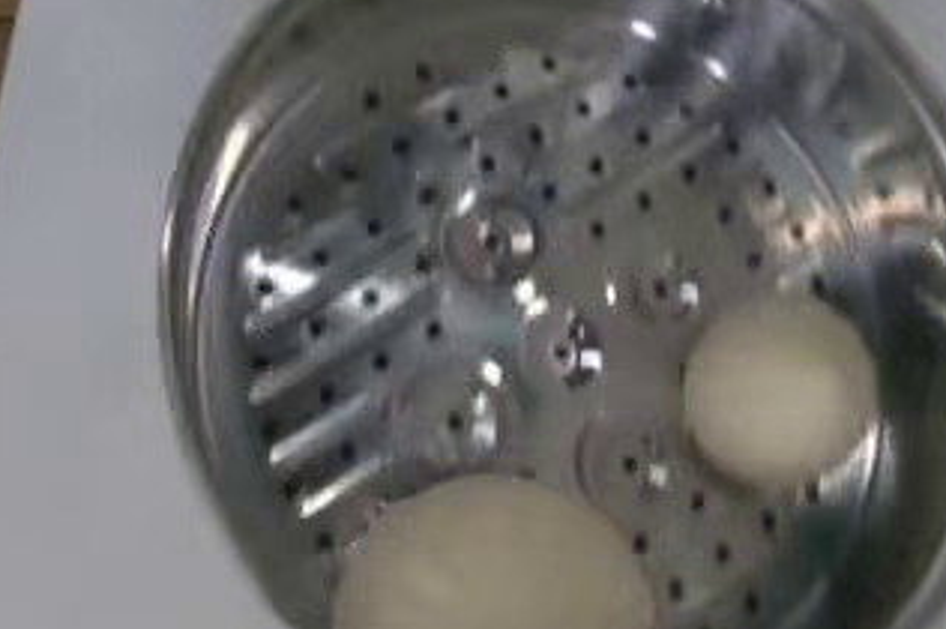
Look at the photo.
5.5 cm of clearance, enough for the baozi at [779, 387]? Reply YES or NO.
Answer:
NO
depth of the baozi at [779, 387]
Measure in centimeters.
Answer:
37.1 cm
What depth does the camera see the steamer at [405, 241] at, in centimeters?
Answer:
39.1 cm
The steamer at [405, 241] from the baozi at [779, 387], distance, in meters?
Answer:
0.155 m
